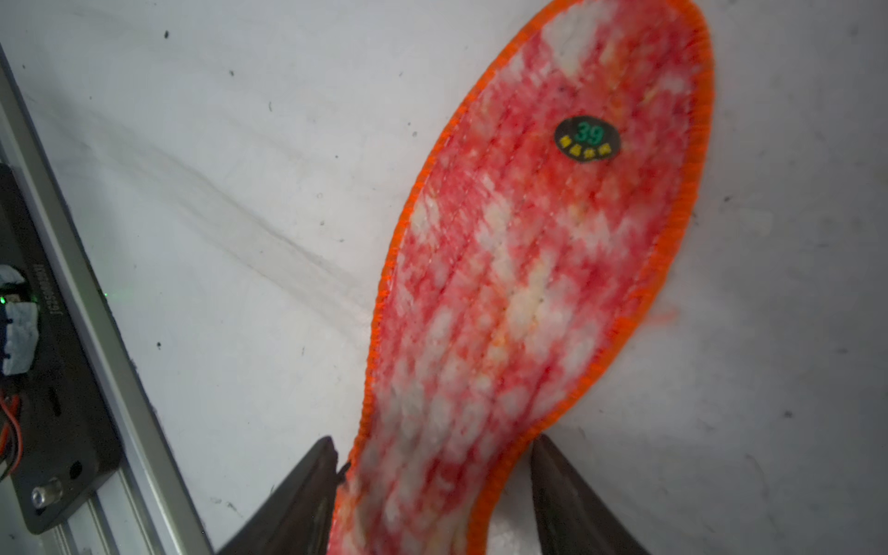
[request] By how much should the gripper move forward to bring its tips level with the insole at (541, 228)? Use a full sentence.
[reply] The remaining forward travel before the fingers are even with the insole at (541, 228) is 2.2cm.
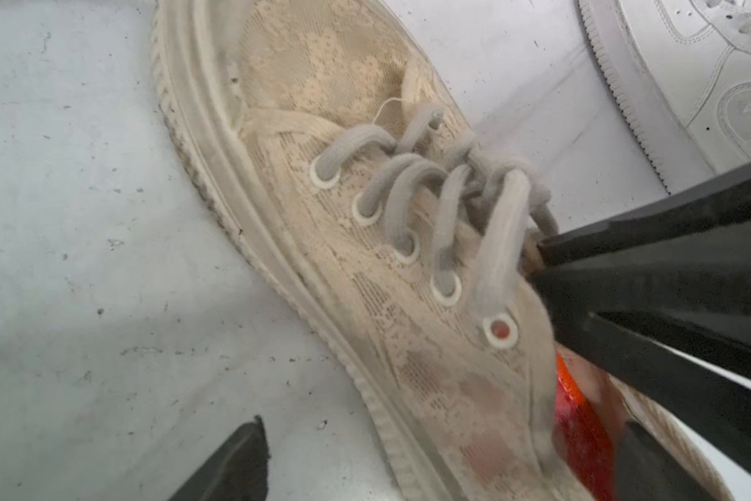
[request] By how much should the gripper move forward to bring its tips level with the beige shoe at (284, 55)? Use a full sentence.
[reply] The remaining forward travel before the fingers are even with the beige shoe at (284, 55) is 8.0cm.
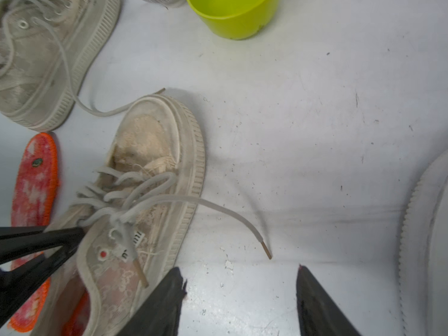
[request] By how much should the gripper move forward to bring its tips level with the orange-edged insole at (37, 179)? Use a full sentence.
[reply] The remaining forward travel before the fingers are even with the orange-edged insole at (37, 179) is 17.4cm.
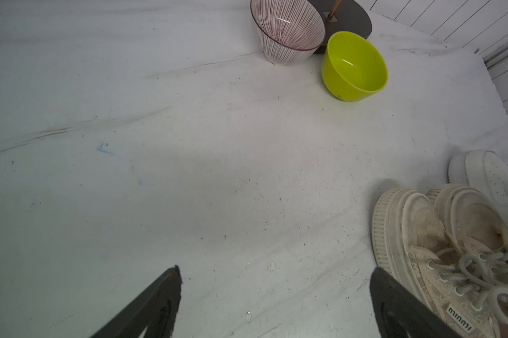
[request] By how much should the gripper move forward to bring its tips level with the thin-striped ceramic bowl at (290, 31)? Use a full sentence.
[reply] The remaining forward travel before the fingers are even with the thin-striped ceramic bowl at (290, 31) is 31.5cm.
